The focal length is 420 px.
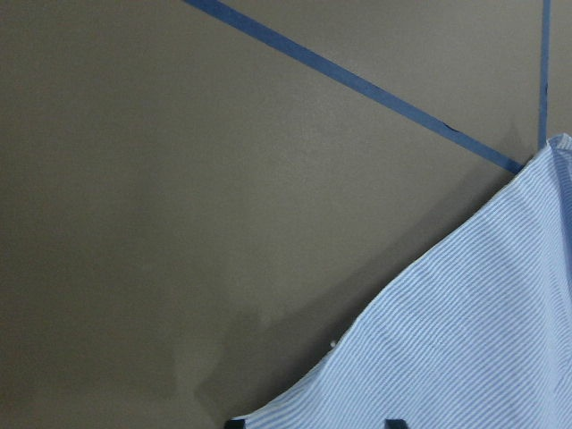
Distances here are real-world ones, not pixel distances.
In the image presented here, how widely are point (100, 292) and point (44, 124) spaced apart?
7.2cm

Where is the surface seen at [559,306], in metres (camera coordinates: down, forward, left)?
(0.061, 0.281, -0.185)

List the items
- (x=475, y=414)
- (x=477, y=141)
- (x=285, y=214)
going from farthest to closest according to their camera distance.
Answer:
(x=477, y=141), (x=475, y=414), (x=285, y=214)

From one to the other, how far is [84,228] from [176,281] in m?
0.04

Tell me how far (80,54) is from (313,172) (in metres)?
0.12

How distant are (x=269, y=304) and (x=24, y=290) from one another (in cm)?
10.1

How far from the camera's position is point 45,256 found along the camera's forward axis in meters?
0.16

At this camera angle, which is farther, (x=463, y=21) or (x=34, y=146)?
(x=463, y=21)

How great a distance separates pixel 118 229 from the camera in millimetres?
174

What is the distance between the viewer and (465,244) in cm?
24.8

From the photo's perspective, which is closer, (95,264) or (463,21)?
(95,264)

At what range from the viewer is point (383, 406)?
206 millimetres

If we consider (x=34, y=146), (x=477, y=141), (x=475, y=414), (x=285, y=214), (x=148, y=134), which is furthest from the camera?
(x=477, y=141)

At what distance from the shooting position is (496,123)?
0.964ft

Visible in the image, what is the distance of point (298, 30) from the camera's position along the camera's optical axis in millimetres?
230

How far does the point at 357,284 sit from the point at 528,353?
0.12 m

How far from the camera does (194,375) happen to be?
178 mm

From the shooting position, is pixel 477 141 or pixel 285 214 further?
pixel 477 141

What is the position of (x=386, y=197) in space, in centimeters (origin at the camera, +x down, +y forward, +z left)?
(-1.1, 24.0, -5.8)

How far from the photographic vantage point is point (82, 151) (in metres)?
0.17

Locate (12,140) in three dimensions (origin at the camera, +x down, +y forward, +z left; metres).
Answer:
(-0.030, 0.162, 0.107)

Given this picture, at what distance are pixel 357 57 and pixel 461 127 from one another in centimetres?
8.9

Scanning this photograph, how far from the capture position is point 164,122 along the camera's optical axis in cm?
18.9
